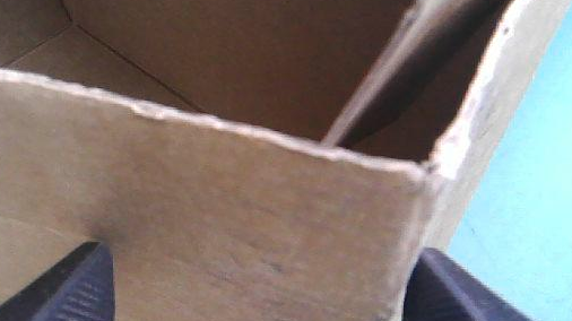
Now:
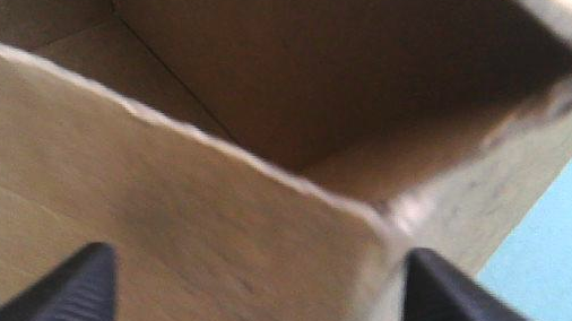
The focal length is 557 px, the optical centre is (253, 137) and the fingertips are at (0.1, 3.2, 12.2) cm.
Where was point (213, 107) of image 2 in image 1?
[188, 94]
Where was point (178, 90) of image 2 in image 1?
[148, 84]
